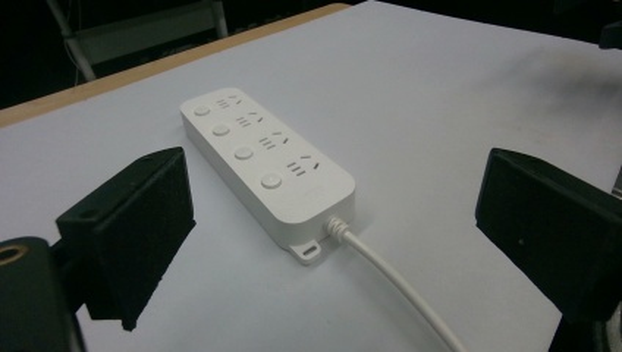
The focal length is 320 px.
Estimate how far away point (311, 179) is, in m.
0.237
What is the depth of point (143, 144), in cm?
33.0
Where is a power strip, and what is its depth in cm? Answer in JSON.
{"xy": [292, 187], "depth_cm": 23.3}
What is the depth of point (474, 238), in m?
0.231
